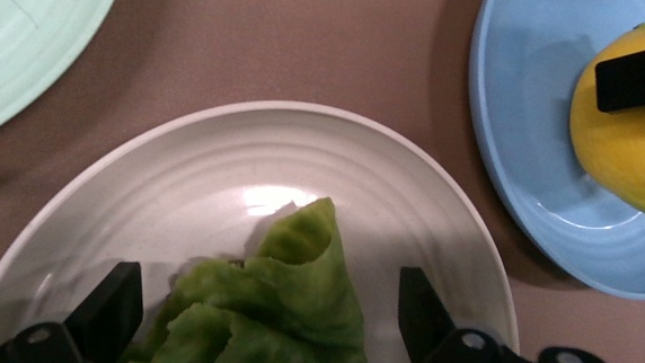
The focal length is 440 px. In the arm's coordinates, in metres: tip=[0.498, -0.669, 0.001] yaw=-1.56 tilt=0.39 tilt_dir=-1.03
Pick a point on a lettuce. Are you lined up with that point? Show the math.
Lettuce: pixel (274, 326)
Going straight down, the gripper lands at: (271, 287)
Error right in the image ≈ -0.004 m
Error up in the image ≈ -0.007 m
Image right, in the arm's axes = (cos(yaw), sin(yaw)) = (cos(-1.56), sin(-1.56)) = (0.011, -1.000)
Image up, in the arm's axes = (-sin(yaw), cos(yaw)) = (1.000, 0.011)
Move = error right × image right + error up × image up = -0.004 × (0.011, -1.000) + (-0.007) × (1.000, 0.011) = (-0.007, 0.004) m
Goal = tip + move = (0.498, -0.669) + (-0.007, 0.004) = (0.491, -0.665) m
Distance to move = √((-0.007)² + 0.004²) = 0.008 m
Lined up (within 0.02 m)? 0.008 < 0.02, so yes
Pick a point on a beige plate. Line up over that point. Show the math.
Beige plate: pixel (274, 145)
Going straight down, the gripper lands at: (271, 287)
Error right in the image ≈ 0.002 m
Error up in the image ≈ 0.053 m
Image right, in the arm's axes = (cos(yaw), sin(yaw)) = (cos(-1.56), sin(-1.56)) = (0.011, -1.000)
Image up, in the arm's axes = (-sin(yaw), cos(yaw)) = (1.000, 0.011)
Move = error right × image right + error up × image up = 0.002 × (0.011, -1.000) + 0.053 × (1.000, 0.011) = (0.053, -0.001) m
Goal = tip + move = (0.498, -0.669) + (0.053, -0.001) = (0.551, -0.670) m
Distance to move = √(0.053² + (-0.001)²) = 0.053 m
Lined up before moving (within 0.02 m)? 0.053 ≥ 0.02, so no
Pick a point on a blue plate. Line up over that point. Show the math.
Blue plate: pixel (533, 71)
Going straight down, the gripper lands at: (271, 287)
Error right in the image ≈ 0.140 m
Error up in the image ≈ 0.090 m
Image right, in the arm's axes = (cos(yaw), sin(yaw)) = (cos(-1.56), sin(-1.56)) = (0.011, -1.000)
Image up, in the arm's axes = (-sin(yaw), cos(yaw)) = (1.000, 0.011)
Move = error right × image right + error up × image up = 0.140 × (0.011, -1.000) + 0.090 × (1.000, 0.011) = (0.092, -0.139) m
Goal = tip + move = (0.498, -0.669) + (0.092, -0.139) = (0.590, -0.808) m
Distance to move = √(0.092² + (-0.139)²) = 0.167 m
Lined up before moving (within 0.02 m)? 0.167 ≥ 0.02, so no
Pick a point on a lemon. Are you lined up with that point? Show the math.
Lemon: pixel (610, 151)
Going straight down, the gripper lands at: (271, 287)
Error right in the image ≈ 0.149 m
Error up in the image ≈ 0.049 m
Image right, in the arm's axes = (cos(yaw), sin(yaw)) = (cos(-1.56), sin(-1.56)) = (0.011, -1.000)
Image up, in the arm's axes = (-sin(yaw), cos(yaw)) = (1.000, 0.011)
Move = error right × image right + error up × image up = 0.149 × (0.011, -1.000) + 0.049 × (1.000, 0.011) = (0.051, -0.148) m
Goal = tip + move = (0.498, -0.669) + (0.051, -0.148) = (0.549, -0.817) m
Distance to move = √(0.051² + (-0.148)²) = 0.157 m
Lined up (within 0.02 m)? 0.157 ≥ 0.02, so no
